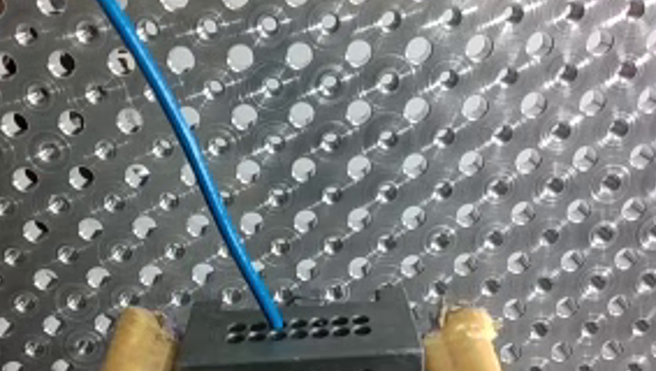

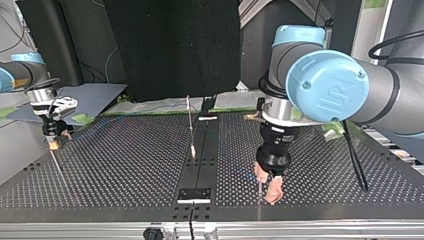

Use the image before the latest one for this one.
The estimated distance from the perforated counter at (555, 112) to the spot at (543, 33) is 1.2 in.
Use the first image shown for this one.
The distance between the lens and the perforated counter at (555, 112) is 10.5 in.
